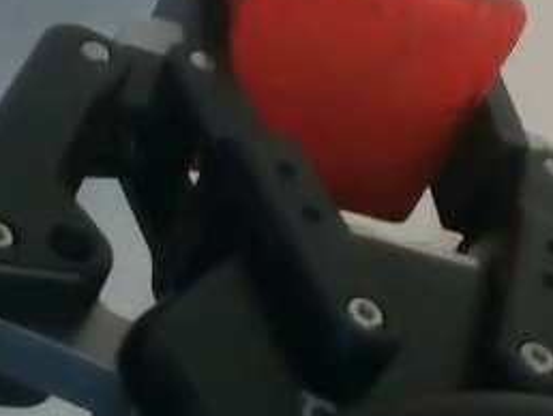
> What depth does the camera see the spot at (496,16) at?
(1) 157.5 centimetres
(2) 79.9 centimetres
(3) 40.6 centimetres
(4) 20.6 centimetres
(4)
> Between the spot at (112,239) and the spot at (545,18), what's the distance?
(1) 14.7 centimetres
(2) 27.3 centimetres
(1)
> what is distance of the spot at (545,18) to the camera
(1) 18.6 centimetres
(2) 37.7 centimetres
(2)
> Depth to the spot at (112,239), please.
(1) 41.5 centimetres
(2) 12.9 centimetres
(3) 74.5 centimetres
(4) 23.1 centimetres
(1)
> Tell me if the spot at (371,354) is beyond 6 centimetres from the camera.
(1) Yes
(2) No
(1)
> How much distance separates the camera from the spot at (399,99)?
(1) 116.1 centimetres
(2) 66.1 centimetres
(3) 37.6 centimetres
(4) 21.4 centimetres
(4)
